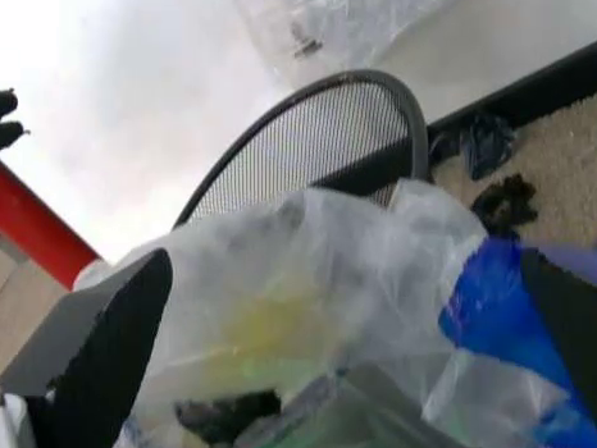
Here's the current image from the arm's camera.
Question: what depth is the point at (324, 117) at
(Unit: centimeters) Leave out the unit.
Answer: 33.9

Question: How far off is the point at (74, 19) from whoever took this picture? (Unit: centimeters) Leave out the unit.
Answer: 60.2

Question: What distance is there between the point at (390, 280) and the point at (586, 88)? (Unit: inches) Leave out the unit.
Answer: 18.7

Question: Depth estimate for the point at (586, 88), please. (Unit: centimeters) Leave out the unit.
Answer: 48.9

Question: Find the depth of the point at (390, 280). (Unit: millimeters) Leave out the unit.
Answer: 152

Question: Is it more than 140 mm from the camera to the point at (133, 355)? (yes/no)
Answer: no

